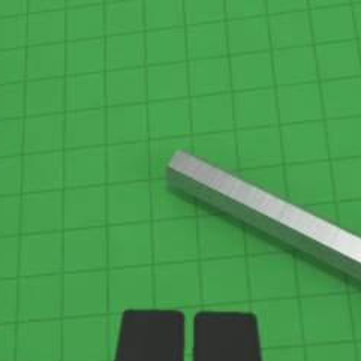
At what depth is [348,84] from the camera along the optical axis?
189 mm

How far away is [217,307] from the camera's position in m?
0.17

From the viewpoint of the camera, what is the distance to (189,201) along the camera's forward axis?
18.3 cm

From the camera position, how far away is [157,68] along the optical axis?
0.650 ft

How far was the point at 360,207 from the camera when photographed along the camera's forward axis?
6.96 inches

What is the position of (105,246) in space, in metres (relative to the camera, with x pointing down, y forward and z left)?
(0.014, 0.182, 0.016)

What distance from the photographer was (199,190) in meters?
0.18

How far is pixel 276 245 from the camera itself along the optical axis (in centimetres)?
17.6

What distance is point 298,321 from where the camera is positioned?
16.9 centimetres

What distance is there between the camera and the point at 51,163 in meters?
0.19
